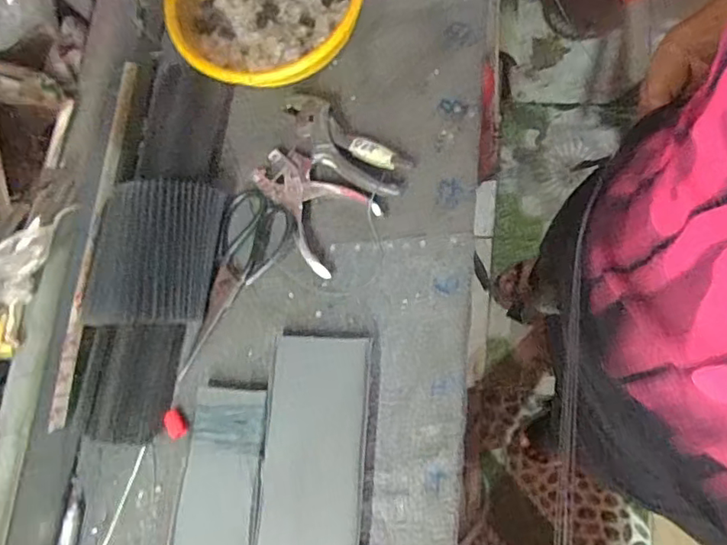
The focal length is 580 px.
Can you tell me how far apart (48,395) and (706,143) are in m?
0.633

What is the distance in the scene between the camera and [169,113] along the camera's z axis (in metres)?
0.709

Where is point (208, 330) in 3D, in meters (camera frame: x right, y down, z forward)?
(-0.169, 0.063, 0.652)

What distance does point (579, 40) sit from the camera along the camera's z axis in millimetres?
1522

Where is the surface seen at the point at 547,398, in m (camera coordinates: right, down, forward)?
(0.451, 0.307, 1.400)

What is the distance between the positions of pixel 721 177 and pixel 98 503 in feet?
2.187

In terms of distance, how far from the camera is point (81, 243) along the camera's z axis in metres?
0.637

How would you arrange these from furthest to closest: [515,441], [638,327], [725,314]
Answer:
[515,441] > [638,327] > [725,314]

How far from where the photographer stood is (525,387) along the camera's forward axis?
141.8 centimetres

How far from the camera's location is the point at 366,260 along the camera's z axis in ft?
2.087

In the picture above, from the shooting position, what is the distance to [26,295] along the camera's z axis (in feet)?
2.010

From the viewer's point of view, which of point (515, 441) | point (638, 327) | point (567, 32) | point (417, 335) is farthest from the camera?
point (567, 32)

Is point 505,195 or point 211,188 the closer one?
point 211,188

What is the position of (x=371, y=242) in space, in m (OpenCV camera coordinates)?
(0.010, -0.034, 0.641)

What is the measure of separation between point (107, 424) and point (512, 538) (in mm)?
1040

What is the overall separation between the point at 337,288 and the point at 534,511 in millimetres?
960

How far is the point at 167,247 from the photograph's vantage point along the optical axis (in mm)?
647

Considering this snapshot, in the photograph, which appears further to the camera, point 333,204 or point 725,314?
point 333,204

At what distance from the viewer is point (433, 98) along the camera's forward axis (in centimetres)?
65.5

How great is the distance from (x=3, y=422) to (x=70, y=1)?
0.465 m

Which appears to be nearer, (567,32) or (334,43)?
(334,43)

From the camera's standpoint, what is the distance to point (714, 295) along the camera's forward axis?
0.276 meters

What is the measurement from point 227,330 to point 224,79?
27.9cm
